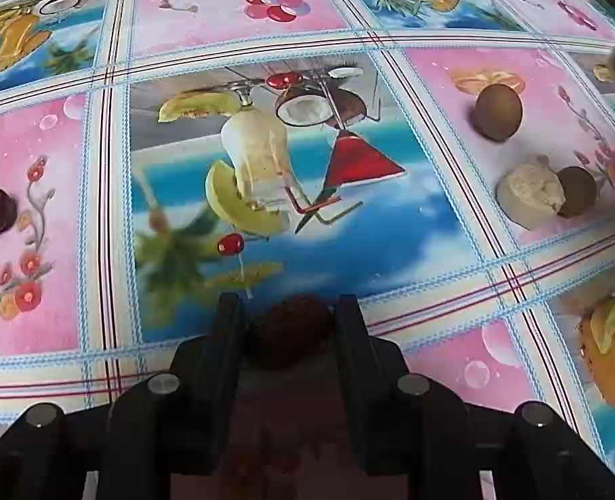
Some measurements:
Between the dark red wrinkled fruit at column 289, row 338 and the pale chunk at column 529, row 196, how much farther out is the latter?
Just about 1.2 in.

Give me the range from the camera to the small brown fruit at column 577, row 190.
5.9 in or so.

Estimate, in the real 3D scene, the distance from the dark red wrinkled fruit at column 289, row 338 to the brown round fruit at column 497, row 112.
It comes to 5.2 in.

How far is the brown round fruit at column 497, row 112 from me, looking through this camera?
I'd say 6.5 in.

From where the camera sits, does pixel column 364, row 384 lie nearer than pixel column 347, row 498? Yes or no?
Yes.

